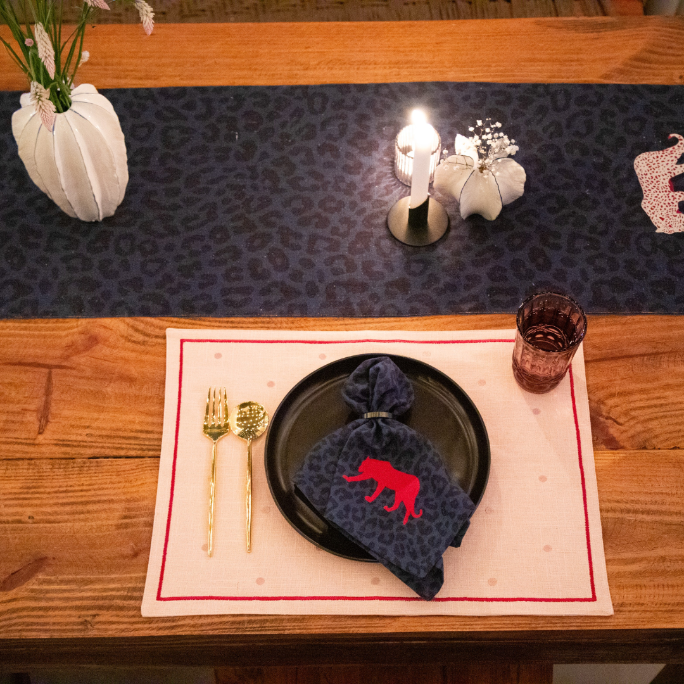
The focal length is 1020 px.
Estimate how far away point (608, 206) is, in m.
1.264
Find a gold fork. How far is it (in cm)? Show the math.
Location: (215, 435)
Endpoints: (209, 555), (219, 388)
Size in pixels = √((219 − 209)² + (555 − 388)²) = 167 px
Physical size ≈ 18.5 cm
Depth = focal length × physical size / size in pixels = 1020 × 18.5 / 167 = 113.0 cm
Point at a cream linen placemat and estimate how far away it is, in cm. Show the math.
Location: (306, 579)
Endpoints: (159, 476), (597, 500)
Size in pixels = √((597 − 159)² + (500 − 476)²) = 439 px
Physical size ≈ 46.9 cm
Depth = focal length × physical size / size in pixels = 1020 × 46.9 / 439 = 109.0 cm
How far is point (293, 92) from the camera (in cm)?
136.2
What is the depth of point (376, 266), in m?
1.235
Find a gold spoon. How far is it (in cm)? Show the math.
Location: (249, 430)
Endpoints: (249, 401), (249, 552)
Size in pixels = 552 − 401 = 151 px
Physical size ≈ 16.7 cm
Depth = focal length × physical size / size in pixels = 1020 × 16.7 / 151 = 112.8 cm
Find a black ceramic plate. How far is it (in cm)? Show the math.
Location: (332, 413)
Endpoints: (265, 460), (478, 415)
Size in pixels = √((478 − 265)² + (460 − 415)²) = 218 px
Physical size ≈ 23.8 cm
Depth = focal length × physical size / size in pixels = 1020 × 23.8 / 218 = 111.4 cm
